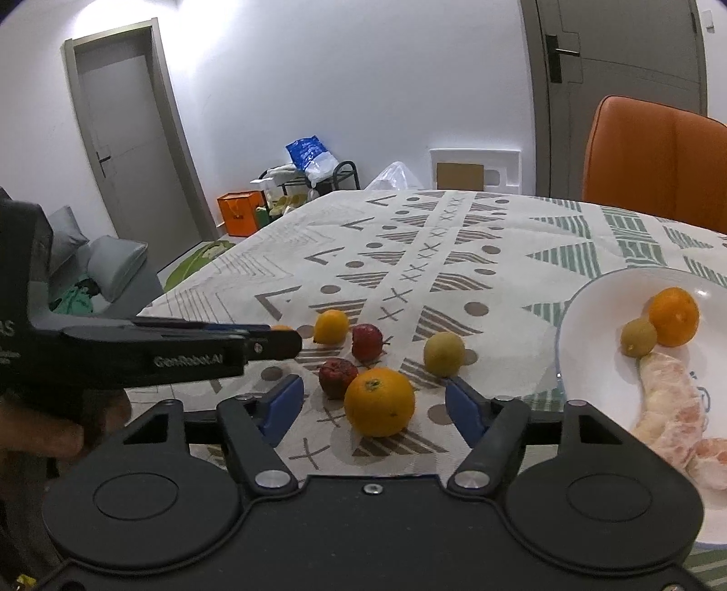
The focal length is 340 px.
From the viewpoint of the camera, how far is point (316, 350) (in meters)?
0.25

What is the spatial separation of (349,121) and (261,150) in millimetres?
752

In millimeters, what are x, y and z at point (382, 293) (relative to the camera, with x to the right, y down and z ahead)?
(8, -6, 277)

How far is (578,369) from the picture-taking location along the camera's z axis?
0.15 m

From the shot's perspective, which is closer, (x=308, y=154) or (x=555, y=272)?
(x=555, y=272)

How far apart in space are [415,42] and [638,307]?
166.4cm

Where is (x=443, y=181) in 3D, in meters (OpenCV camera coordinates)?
(0.351, -0.598, 1.611)

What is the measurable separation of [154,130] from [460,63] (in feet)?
7.33

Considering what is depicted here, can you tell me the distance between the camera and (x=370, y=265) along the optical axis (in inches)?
12.86

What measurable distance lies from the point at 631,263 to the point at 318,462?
0.31m

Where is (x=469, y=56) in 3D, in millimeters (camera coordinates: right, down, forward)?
(441, -1124, 1221)

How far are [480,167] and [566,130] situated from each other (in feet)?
1.55

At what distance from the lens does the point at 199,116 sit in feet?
7.11

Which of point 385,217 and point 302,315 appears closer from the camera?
point 302,315

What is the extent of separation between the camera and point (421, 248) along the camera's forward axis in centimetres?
34.1

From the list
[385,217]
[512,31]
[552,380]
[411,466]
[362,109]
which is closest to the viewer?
[411,466]

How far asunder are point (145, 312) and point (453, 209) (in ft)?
1.31

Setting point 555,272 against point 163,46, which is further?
point 163,46

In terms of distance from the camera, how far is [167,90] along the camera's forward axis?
184.7cm

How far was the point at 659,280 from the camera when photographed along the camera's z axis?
18.4 centimetres

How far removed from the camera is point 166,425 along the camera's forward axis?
2.89 inches

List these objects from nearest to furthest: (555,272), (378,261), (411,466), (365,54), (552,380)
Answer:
(411,466) < (552,380) < (555,272) < (378,261) < (365,54)

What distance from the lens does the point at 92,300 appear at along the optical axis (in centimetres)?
129.4
